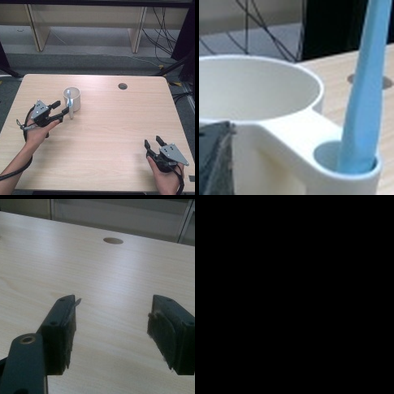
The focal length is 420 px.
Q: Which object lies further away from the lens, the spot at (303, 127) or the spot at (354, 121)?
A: spot at (303, 127)
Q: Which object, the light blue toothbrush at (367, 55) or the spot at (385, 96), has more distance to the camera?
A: spot at (385, 96)
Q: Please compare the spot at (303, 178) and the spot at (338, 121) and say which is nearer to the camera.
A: spot at (303, 178)
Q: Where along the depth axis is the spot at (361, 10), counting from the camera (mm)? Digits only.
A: 1428
